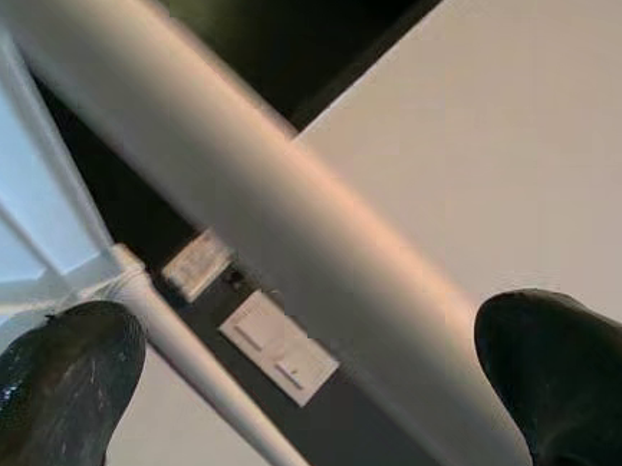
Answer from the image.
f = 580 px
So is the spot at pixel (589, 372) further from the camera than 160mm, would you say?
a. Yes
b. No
b.

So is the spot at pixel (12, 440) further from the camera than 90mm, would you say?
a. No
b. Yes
a.

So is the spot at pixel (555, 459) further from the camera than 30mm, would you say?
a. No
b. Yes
b.

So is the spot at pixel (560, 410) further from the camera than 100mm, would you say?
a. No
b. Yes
a.

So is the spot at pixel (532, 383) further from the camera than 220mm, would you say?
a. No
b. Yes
a.

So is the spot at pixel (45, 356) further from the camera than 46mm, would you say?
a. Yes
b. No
a.

